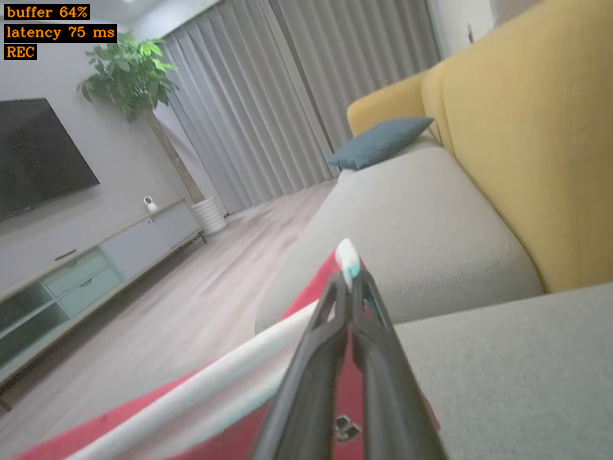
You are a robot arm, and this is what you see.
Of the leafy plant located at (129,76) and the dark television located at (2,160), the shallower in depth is the dark television.
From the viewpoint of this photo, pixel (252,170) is 13.5 feet away.
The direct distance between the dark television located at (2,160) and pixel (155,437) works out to 9.7 feet.
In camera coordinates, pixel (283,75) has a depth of 11.7 feet.
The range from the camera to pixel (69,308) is 6.7 feet.
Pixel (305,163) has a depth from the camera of 12.7 feet.
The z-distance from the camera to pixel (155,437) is 0.3 feet.
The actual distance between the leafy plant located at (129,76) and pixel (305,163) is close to 6.1 feet.
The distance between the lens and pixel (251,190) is 13.8 feet.
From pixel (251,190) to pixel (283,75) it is 4.6 feet.
